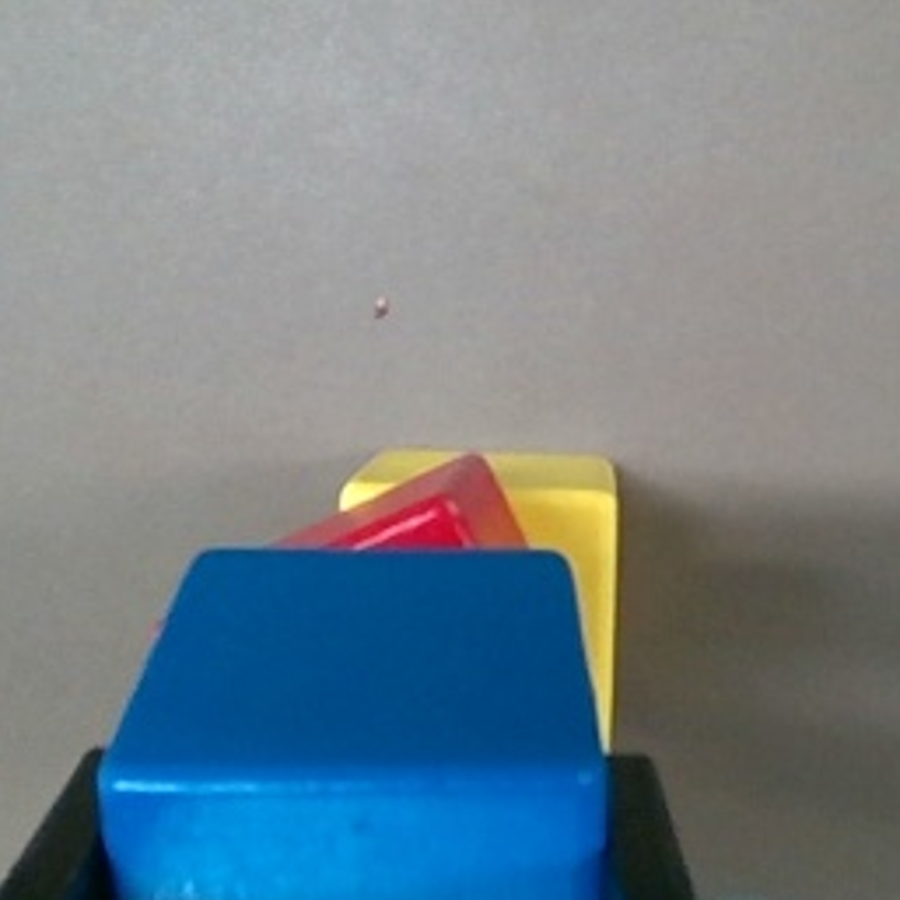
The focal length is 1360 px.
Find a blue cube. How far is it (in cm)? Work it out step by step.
Position in the image: (358, 842)
Opposite edges: (110, 857), (604, 857)
Apparent size = 604 - 110 = 494 px
Real size ~ 4.9 cm
Distance = focal length * real size / apparent size = 1360 * 4.9 / 494 = 13.5 cm
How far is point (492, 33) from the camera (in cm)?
28.2
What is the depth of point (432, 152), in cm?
28.4
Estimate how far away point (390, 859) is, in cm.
13.6
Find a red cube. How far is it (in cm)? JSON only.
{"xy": [407, 516], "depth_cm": 21.3}
